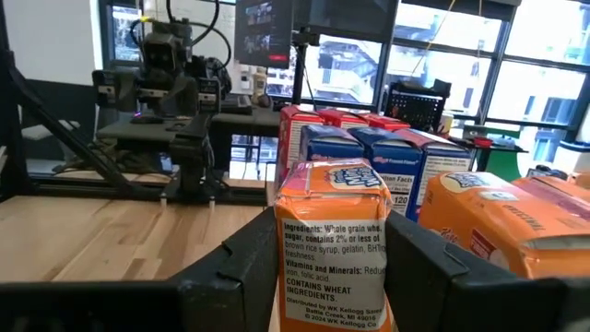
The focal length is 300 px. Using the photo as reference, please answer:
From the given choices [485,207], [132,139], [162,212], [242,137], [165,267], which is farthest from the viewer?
[242,137]

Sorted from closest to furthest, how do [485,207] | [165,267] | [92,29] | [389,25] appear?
1. [485,207]
2. [165,267]
3. [92,29]
4. [389,25]

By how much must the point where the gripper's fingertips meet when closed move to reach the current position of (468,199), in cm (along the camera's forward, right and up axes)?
(1.5, 6.0, 0.4)

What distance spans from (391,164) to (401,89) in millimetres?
2230

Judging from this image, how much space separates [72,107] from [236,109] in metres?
2.890

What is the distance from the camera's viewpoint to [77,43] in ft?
10.040

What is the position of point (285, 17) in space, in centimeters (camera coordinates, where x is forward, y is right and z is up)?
(105.0, -5.5, 52.6)

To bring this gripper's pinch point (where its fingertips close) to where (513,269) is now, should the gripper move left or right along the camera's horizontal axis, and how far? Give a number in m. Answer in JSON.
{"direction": "right", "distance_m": 0.057}

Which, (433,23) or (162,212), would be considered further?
(433,23)

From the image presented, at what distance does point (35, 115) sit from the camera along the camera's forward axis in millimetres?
601

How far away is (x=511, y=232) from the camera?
0.098 metres

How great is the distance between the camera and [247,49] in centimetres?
134.3

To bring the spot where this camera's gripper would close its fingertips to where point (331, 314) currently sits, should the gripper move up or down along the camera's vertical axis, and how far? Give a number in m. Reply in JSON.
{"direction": "down", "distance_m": 0.027}

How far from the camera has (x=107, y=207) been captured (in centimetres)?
63.6

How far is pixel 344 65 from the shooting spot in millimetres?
3519

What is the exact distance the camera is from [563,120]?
4093mm

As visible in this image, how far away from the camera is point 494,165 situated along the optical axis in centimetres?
316.0

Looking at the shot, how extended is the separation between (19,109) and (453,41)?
13.587 ft

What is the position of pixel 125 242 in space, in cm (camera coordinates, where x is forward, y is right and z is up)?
(52.4, -30.9, -13.4)

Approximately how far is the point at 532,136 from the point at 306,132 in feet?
16.391

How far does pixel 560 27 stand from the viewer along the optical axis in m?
3.761

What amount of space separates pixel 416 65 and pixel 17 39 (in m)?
4.315

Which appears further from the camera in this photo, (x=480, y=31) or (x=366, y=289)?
(x=480, y=31)

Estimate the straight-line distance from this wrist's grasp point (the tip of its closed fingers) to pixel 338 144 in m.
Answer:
0.111

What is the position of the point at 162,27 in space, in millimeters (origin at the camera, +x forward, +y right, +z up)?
(478, -223, 224)

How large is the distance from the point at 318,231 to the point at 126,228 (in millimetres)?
596

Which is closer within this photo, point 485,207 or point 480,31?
point 485,207
